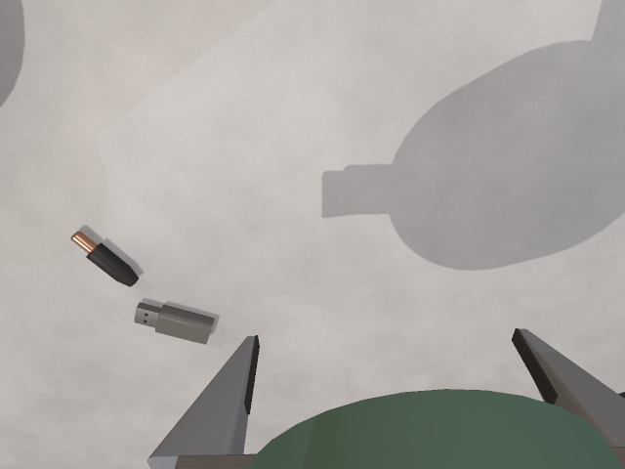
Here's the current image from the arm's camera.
From this vantage point, how far off is the spot at (x=570, y=55), in m? Leave out the unit.
0.138

I want to know how far the plug at (x=106, y=260) is from the camera. (Unit: m) Leave out the unit.
0.183

Along the viewing direction, how far away is the spot at (x=365, y=62), in m? Leave out the unit.
0.141

From where this photo was taken, how far away is the spot at (x=393, y=320), in m? Leave out the unit.
0.214

Is the spot at (x=153, y=177) further away from the camera than the spot at (x=518, y=31)? Write 1 for yes and 0 for no.
1

How distant is the spot at (x=428, y=112) from the plug at (x=106, y=260), in m? Leave out the unit.
0.159

The spot at (x=428, y=112): less than 0.3 m from camera? Write 1 for yes and 0 for no.
1

I need to know: is the spot at (x=57, y=411) over 0.5 m from the camera? Write 1 for yes and 0 for no.
0

